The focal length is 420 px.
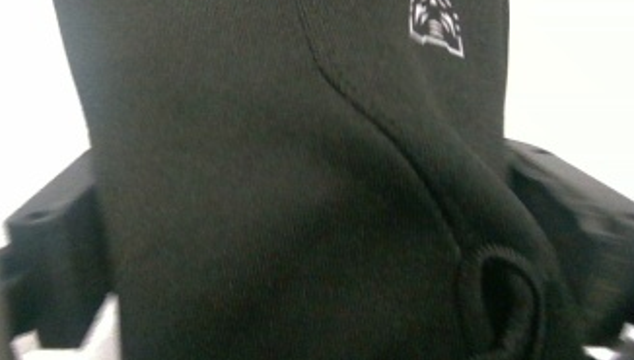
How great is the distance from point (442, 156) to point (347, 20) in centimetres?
2.9

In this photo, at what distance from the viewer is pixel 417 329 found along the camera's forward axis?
70mm

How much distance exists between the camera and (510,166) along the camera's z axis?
9.1cm

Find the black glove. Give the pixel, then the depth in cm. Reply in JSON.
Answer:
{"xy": [282, 180], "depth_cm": 7.0}

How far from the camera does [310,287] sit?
0.231 feet

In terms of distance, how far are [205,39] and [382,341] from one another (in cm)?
5.9

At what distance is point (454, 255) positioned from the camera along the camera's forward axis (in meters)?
0.071

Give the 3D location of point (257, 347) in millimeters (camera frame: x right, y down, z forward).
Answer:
(-10, 27, 69)

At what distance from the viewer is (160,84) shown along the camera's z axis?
0.072 meters

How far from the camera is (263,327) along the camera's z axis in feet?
0.227

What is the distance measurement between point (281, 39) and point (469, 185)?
1.59 inches

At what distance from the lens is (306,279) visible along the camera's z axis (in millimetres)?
70

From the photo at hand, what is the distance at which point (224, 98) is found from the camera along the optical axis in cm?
7.1

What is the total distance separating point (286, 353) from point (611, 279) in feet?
0.179

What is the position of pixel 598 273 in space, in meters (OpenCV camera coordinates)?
(0.045, 0.015, 0.072)
